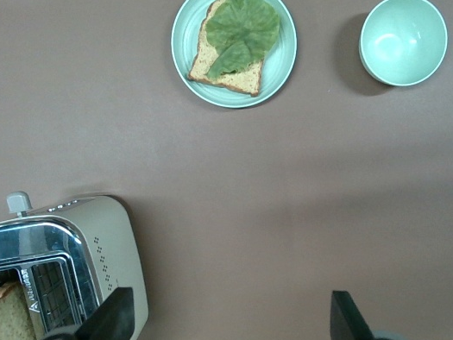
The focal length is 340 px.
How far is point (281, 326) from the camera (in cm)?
60.8
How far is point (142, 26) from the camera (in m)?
0.54
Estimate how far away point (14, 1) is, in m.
0.53
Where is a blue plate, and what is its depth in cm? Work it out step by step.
Location: (280, 58)
Edge pixels: (171, 43), (296, 43)
Apparent span = 296 - 171 = 125 px
True span ≈ 19.9 cm
Depth = focal length · true span / apparent span = 340 · 19.9 / 125 = 54.1 cm
